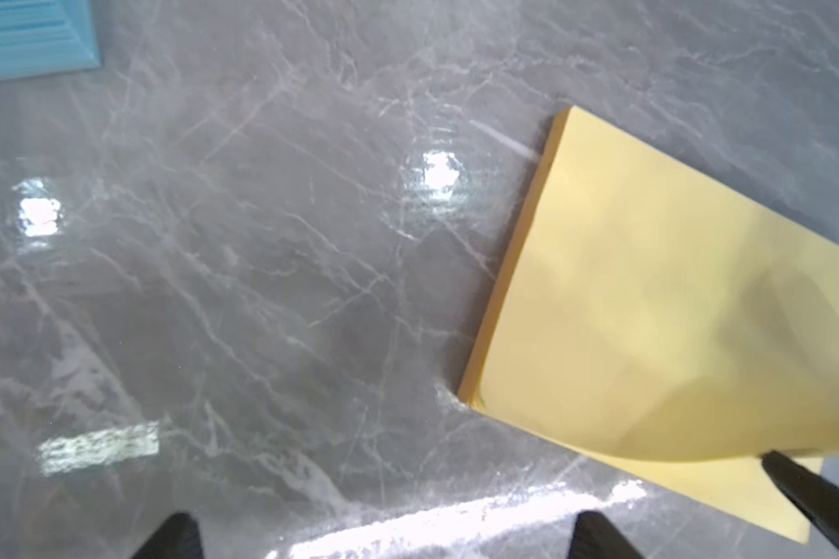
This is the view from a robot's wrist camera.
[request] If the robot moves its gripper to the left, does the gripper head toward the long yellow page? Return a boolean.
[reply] False
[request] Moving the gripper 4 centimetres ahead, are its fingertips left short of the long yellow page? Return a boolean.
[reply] True
